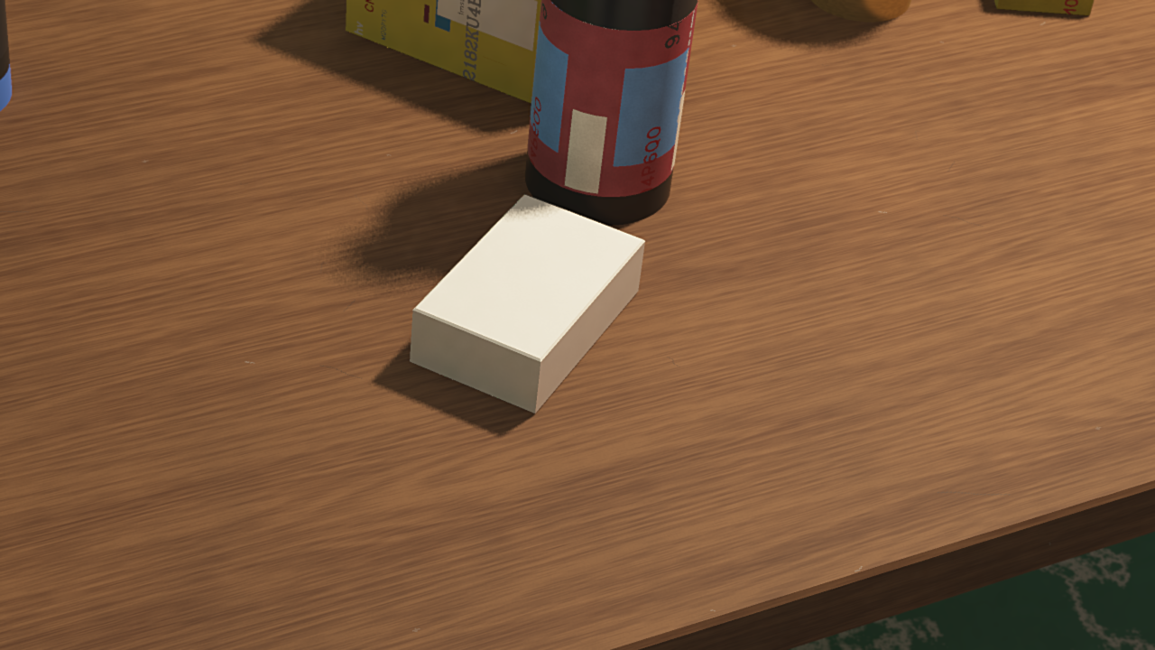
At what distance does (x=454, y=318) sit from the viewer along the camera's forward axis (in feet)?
2.807

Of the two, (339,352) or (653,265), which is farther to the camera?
(653,265)

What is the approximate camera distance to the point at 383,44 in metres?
1.046

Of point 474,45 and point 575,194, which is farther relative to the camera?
point 474,45

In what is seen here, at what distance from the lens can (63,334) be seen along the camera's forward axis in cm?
86.9

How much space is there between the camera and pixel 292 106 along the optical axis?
1.002m

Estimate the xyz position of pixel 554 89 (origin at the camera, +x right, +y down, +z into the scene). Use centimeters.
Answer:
(-0.9, -9.6, 92.5)

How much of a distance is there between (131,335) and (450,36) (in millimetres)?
231

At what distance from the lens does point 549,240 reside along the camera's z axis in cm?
89.9

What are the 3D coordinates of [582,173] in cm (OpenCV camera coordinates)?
(0.2, -6.3, 94.0)

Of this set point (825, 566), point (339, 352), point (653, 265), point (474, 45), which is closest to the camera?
point (825, 566)

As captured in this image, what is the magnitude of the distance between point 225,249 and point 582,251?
0.146 m

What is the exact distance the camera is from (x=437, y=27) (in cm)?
102.4

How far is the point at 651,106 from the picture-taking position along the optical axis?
92.2cm

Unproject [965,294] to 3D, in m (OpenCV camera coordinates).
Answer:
(0.161, -0.013, 0.941)

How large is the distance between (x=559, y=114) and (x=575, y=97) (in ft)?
0.042

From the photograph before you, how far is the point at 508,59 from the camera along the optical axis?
1013 mm

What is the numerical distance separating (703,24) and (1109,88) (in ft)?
0.639

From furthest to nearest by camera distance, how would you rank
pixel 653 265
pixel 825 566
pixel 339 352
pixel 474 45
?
pixel 474 45
pixel 653 265
pixel 339 352
pixel 825 566

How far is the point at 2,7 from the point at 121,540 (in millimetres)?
280

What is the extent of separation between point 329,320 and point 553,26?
5.82 inches

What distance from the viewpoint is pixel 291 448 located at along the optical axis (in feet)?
2.729
